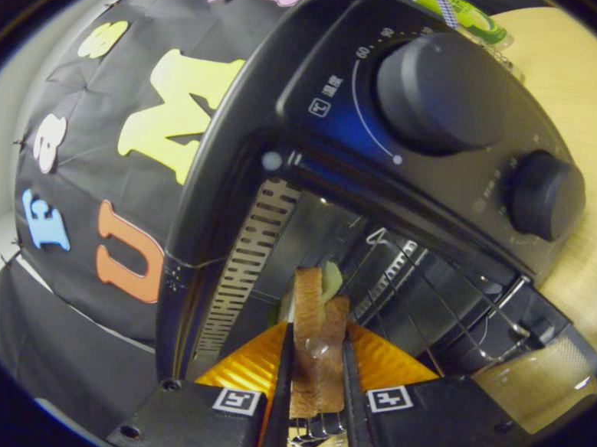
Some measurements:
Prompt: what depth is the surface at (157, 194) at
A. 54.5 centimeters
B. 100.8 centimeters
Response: A.

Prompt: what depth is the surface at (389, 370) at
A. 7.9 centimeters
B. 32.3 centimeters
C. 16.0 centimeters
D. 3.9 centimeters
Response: A.

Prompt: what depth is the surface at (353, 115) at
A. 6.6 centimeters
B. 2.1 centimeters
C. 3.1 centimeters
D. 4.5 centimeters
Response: A.

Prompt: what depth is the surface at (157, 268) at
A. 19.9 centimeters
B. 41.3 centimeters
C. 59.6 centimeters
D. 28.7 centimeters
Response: C.

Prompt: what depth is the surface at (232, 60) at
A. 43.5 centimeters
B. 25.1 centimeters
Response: A.

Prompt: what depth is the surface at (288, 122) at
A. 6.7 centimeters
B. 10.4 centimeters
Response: A.

